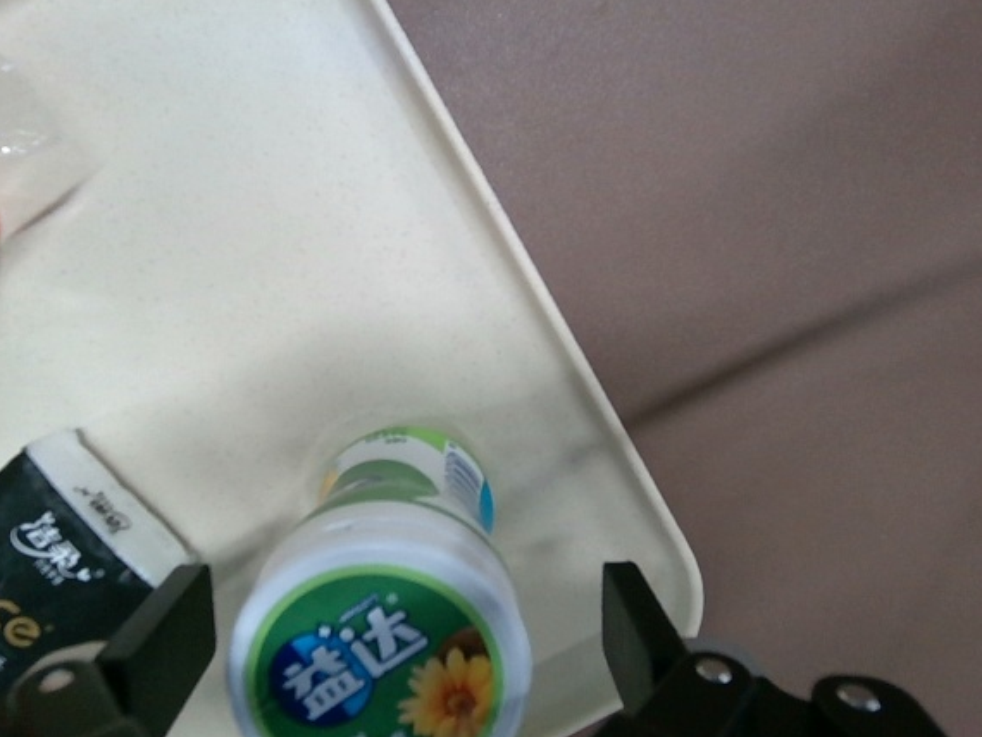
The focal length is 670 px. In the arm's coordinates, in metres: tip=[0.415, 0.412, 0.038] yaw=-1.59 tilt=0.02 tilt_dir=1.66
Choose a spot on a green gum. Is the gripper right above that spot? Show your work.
Green gum: pixel (381, 668)
Where the gripper would land: (413, 569)
Error right in the image ~ -0.002 m
Error up in the image ~ 0.001 m
Image right, in the arm's axes = (cos(yaw), sin(yaw)) = (cos(-1.59), sin(-1.59)) = (-0.019, -1.000)
Image up, in the arm's axes = (-sin(yaw), cos(yaw)) = (1.000, -0.019)
Move = error right * image right + error up * image up = -0.002 * (-0.019, -1.000) + 0.001 * (1.000, -0.019) = (0.001, 0.002) m
Goal = tip + move = (0.415, 0.412) + (0.001, 0.002) = (0.416, 0.414) m
Distance to move = sqrt(0.001**2 + 0.002**2) = 0.002 m
Lined up (within 0.02 m)? 0.002 < 0.02, so yes
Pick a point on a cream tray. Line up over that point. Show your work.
Cream tray: pixel (242, 255)
Where the gripper would land: (413, 569)
Error right in the image ~ -0.050 m
Error up in the image ~ 0.074 m
Image right, in the arm's axes = (cos(yaw), sin(yaw)) = (cos(-1.59), sin(-1.59)) = (-0.019, -1.000)
Image up, in the arm's axes = (-sin(yaw), cos(yaw)) = (1.000, -0.019)
Move = error right * image right + error up * image up = -0.050 * (-0.019, -1.000) + 0.074 * (1.000, -0.019) = (0.075, 0.049) m
Goal = tip + move = (0.415, 0.412) + (0.075, 0.049) = (0.490, 0.461) m
Distance to move = sqrt(0.075**2 + 0.049**2) = 0.090 m
Lined up before the move (within 0.02 m)? 0.090 >= 0.02, so no
